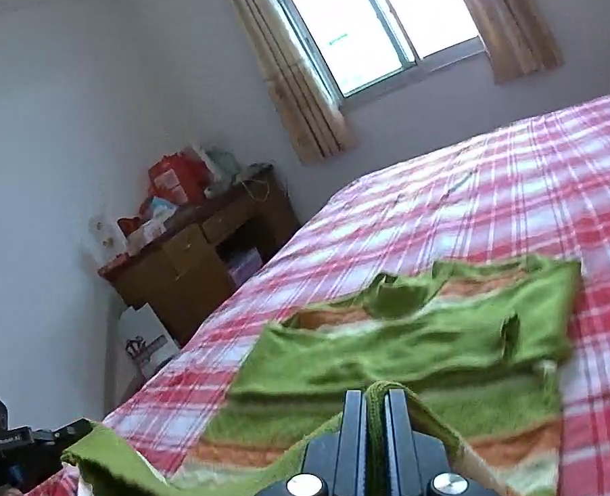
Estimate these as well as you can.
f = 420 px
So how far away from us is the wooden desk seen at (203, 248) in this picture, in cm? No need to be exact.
Its depth is about 215cm.
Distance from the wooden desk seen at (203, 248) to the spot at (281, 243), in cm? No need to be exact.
That's roughly 65cm.
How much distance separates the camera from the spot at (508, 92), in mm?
It's about 1947mm away.
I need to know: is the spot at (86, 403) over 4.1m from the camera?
No
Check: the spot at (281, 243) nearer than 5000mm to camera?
Yes
